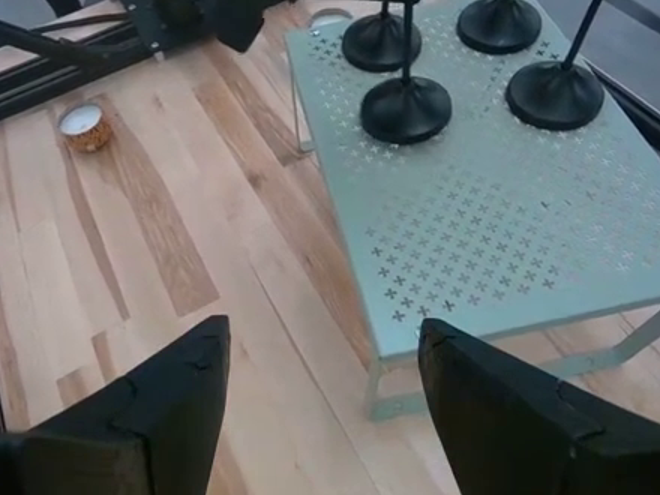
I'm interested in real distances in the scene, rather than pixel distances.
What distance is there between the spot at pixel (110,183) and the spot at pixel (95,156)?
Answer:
54 millimetres
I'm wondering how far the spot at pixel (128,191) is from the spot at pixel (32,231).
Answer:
121 millimetres
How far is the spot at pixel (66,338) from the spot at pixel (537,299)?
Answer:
428 millimetres
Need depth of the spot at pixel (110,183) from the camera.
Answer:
567 millimetres
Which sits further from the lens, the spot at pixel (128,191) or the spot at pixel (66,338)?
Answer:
The spot at pixel (128,191)
